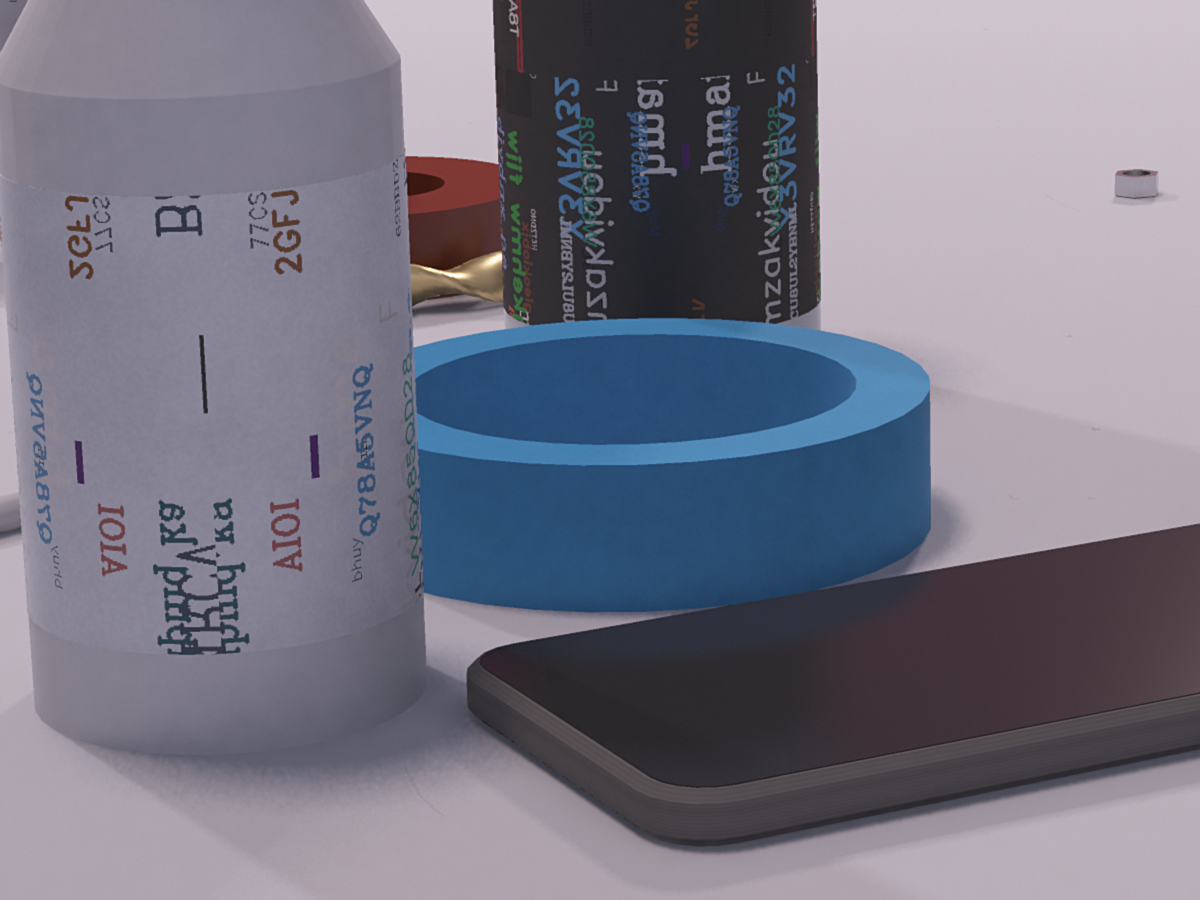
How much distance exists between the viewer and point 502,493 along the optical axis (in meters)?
0.618

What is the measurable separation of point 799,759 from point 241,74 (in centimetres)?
12.0

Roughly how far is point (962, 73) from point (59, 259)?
582 millimetres

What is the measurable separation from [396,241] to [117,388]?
46mm

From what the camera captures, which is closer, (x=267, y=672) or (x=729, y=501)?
(x=267, y=672)

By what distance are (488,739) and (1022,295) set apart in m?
0.294

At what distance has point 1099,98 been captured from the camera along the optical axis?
1.051 m

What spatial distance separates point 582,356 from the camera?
697mm

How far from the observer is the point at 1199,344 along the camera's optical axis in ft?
2.556

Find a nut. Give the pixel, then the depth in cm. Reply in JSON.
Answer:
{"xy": [1136, 183], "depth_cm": 91.9}

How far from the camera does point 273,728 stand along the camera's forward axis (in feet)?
1.833

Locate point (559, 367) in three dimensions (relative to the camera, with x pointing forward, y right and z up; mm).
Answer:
(697, -7, 15)

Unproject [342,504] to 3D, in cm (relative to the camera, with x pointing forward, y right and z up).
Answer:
(55.7, -3.6, -0.8)

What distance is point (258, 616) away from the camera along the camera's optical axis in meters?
0.554

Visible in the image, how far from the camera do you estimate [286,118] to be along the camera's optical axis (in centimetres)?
53.9

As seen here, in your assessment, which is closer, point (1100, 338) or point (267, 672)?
point (267, 672)

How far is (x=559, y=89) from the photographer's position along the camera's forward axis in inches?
28.63

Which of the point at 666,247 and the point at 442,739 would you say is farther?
the point at 666,247
